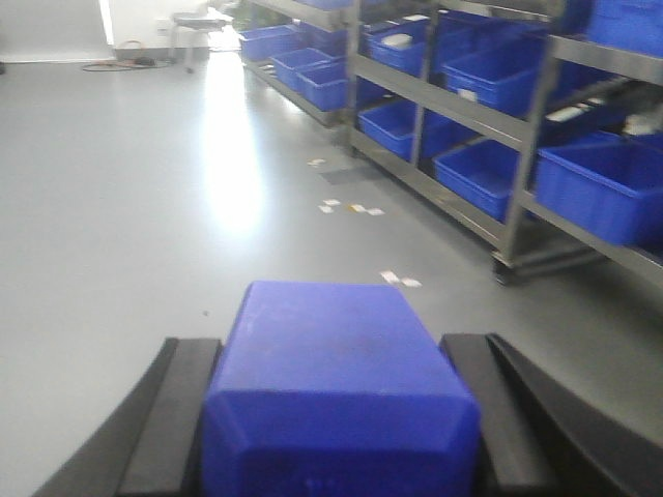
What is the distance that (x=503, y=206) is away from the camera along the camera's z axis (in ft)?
6.203

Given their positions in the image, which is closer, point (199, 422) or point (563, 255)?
point (199, 422)

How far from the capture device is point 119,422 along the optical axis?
0.086 metres

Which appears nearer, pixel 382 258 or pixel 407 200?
pixel 382 258

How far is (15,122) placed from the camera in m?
3.187

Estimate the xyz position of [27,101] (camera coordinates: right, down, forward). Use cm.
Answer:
(-208.0, -88.2, 354.7)

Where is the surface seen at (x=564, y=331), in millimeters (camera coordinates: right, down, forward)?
(749, 327, 1662)

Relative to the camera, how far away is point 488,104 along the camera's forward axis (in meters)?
1.854

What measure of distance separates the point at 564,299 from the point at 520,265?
0.186 meters

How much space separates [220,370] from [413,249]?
2.014m

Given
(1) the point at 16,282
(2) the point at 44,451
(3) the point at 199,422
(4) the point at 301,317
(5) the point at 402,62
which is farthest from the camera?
(5) the point at 402,62

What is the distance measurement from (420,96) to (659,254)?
3.837ft

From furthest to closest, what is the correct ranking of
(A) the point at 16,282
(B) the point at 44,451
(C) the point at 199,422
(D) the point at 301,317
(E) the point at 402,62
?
1. (E) the point at 402,62
2. (A) the point at 16,282
3. (B) the point at 44,451
4. (D) the point at 301,317
5. (C) the point at 199,422

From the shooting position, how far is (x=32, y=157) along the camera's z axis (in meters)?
2.722

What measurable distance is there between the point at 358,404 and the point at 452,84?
2071 mm

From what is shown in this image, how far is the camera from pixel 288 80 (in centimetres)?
331.7

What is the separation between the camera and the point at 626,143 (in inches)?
65.73

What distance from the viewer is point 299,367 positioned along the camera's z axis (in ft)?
0.295

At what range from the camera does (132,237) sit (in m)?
2.055

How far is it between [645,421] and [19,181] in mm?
2668

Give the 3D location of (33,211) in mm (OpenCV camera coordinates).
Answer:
(-1269, -80, 2209)

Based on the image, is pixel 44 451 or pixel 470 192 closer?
pixel 44 451

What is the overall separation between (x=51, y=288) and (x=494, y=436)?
192.9cm
